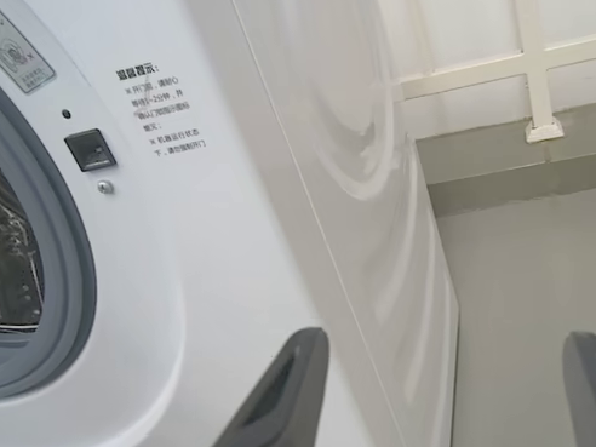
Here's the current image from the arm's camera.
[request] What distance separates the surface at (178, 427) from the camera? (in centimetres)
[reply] Estimated at 43.8 centimetres.
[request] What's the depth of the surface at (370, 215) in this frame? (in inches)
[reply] About 19.2 inches from the camera.
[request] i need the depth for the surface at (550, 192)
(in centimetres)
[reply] 99.1 centimetres.
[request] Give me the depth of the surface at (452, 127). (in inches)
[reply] It's roughly 45.0 inches from the lens.
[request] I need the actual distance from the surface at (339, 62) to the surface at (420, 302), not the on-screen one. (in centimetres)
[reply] Straight line: 26.3 centimetres.
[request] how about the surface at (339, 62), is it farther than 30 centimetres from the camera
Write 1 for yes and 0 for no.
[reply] 1
